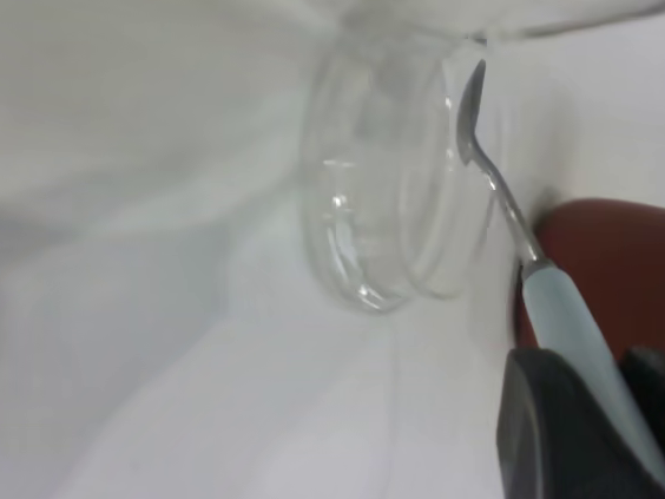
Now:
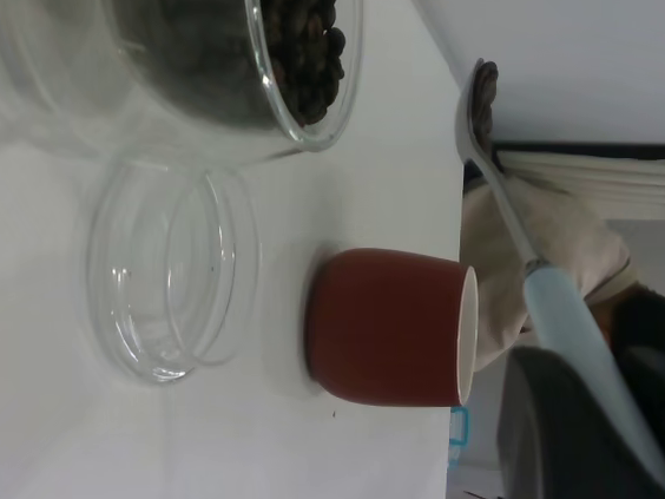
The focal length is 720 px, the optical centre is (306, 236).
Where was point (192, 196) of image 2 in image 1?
[426, 91]
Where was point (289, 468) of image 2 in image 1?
[487, 444]
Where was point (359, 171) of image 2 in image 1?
[591, 110]
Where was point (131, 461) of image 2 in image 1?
[332, 401]
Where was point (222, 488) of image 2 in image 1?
[420, 453]
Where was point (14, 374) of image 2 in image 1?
[219, 265]
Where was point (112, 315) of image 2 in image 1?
[329, 217]
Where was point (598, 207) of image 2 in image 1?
out of view
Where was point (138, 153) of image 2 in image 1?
[376, 19]
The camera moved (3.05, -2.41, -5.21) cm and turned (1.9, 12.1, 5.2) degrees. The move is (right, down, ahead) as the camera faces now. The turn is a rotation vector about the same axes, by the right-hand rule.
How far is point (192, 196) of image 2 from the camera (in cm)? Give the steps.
Same point in image 1: (426, 91)
Lens distortion: small
Without the rotation = (426, 91) rotated by (-1.9, -12.1, -5.2) degrees = (260, 114)
Parallax in y = 114 - 196 = -82 px
Pixels from centre = 114 - 236 = -122 px
Depth = (focal length · move down - pixels from centre · move ahead) / parallax = (720 · (-2.41) - (-122) · (-5.21)) / (-82) = (-1735.2 - 635.62) / (-82) = -2370.82 / (-82) = 28.9 cm
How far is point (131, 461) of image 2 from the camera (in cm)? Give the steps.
Same point in image 1: (332, 401)
Lens distortion: small
Without the rotation = (332, 401) rotated by (-1.9, -12.1, -5.2) degrees = (195, 433)
Parallax in x = 195 - 131 = 64 px
Pixels from centre = 195 - 306 = -111 px
Depth = (focal length · move right - pixels from centre · move ahead) / parallax = (720 · 3.05 - (-111) · (-5.21)) / 64 = (2196 - 578.31) / 64 = 1617.69 / 64 = 25.3 cm
